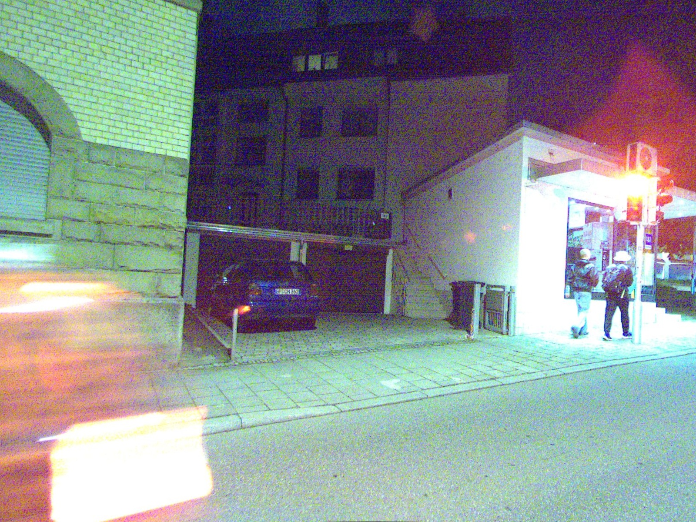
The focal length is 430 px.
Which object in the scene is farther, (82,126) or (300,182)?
(300,182)

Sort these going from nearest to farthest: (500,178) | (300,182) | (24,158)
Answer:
(24,158), (500,178), (300,182)

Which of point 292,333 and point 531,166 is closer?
point 292,333

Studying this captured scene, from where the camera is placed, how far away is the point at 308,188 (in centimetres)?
2309

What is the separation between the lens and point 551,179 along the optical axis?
9.09m

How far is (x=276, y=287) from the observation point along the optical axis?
822cm

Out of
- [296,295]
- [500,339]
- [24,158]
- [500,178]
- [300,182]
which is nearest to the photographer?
[24,158]

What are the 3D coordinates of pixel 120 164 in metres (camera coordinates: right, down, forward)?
(-2.80, -1.15, 5.50)

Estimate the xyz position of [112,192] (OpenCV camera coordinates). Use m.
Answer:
(-2.87, -0.80, 5.46)

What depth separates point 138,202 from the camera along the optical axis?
558cm

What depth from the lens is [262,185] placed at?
1941 centimetres

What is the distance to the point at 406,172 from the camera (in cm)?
1735

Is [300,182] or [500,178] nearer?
[500,178]

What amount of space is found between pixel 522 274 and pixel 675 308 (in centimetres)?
869

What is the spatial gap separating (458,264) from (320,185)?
9269 mm

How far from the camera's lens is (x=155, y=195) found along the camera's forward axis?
5687 millimetres

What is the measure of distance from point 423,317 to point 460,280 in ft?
6.05

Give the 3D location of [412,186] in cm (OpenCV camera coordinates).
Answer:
(235, -257, 1533)

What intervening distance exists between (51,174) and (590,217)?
11.1m

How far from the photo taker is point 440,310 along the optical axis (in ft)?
40.1

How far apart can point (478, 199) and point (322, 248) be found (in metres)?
4.98

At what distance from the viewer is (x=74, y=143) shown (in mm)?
5275

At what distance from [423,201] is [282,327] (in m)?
7.71
